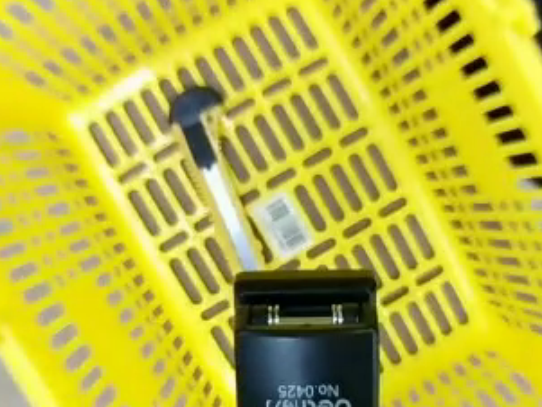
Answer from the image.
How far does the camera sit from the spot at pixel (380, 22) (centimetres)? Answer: approximately 36.2 cm
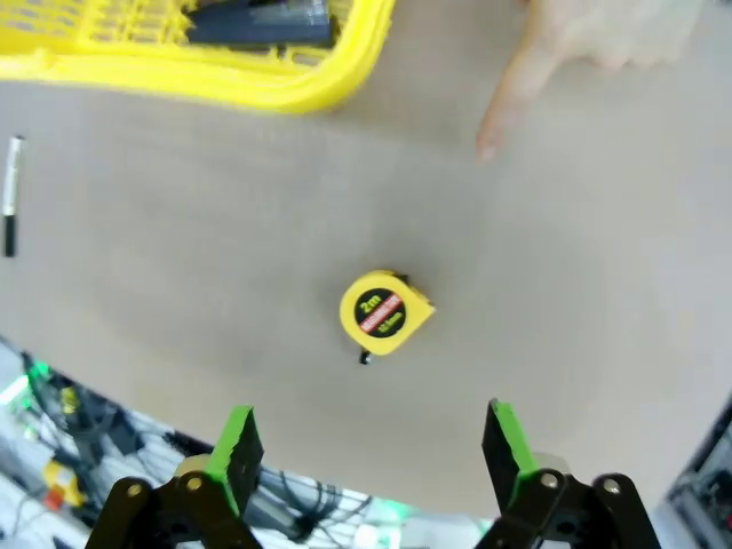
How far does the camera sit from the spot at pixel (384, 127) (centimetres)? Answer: approximately 28.9 cm
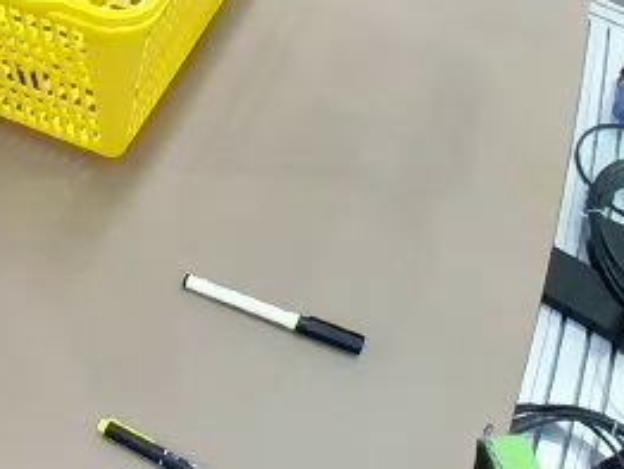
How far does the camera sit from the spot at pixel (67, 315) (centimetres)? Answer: approximately 58.8 cm
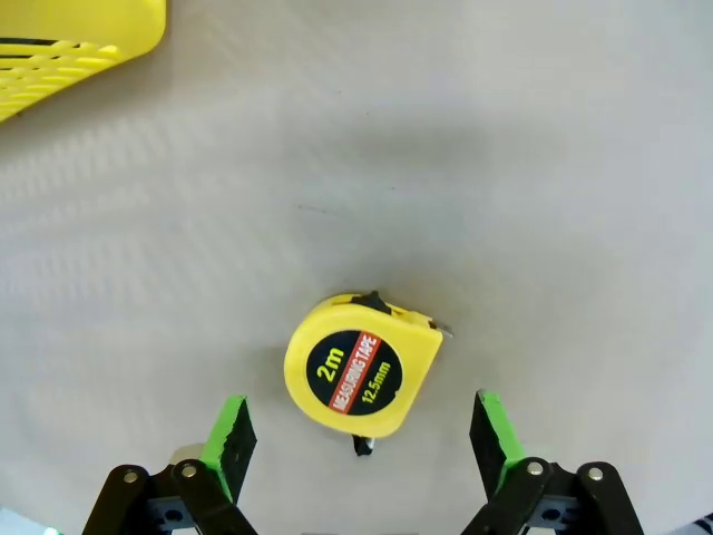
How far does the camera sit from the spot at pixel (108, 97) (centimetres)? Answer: approximately 15.9 cm
